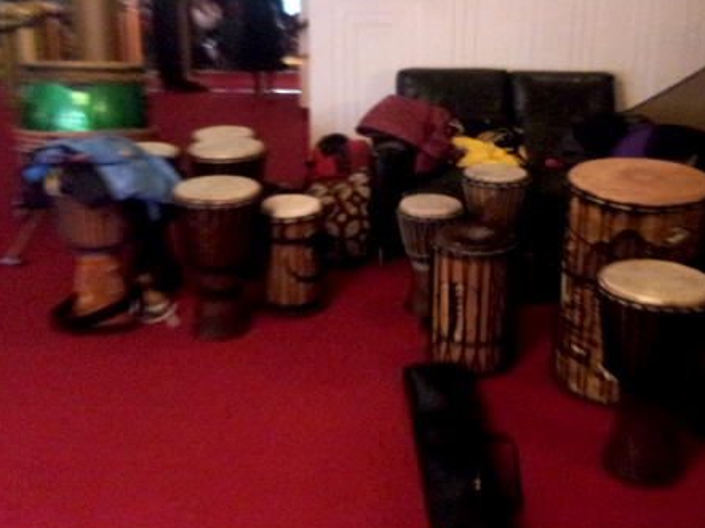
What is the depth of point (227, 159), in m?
3.465
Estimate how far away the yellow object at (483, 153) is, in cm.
390.4
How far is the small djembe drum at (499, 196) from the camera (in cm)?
332.4
